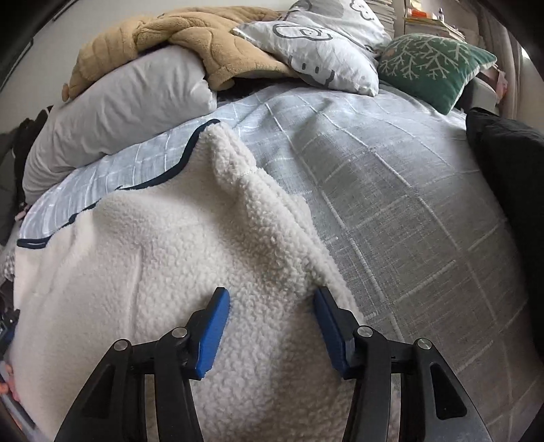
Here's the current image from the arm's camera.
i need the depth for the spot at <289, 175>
About 23.4 cm

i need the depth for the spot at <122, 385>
About 4.3 cm

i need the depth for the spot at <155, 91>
About 29.5 cm

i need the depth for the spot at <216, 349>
About 8.2 cm

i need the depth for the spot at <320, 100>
About 33.0 cm

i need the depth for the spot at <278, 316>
About 10.8 cm

